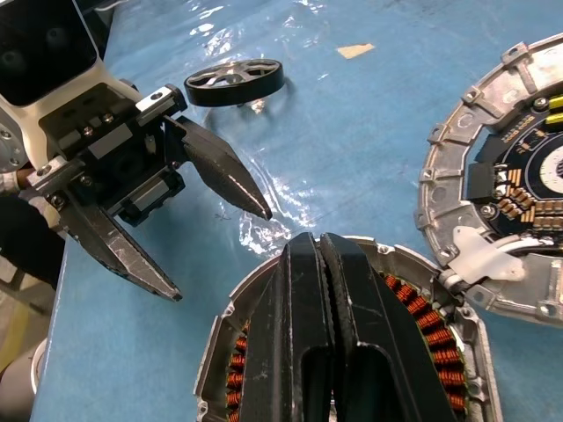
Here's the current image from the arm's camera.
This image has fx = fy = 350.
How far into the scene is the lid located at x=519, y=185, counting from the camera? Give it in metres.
About 0.107 metres.
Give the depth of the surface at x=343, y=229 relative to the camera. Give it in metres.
The camera is 0.191 metres from the surface at x=343, y=229.
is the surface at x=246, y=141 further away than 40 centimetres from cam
no
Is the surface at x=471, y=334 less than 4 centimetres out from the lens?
no
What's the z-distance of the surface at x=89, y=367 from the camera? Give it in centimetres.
The surface at x=89, y=367 sits about 19.5 centimetres away.
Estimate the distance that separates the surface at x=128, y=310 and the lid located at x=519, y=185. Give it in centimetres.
Roughly 20.7 centimetres in a straight line.
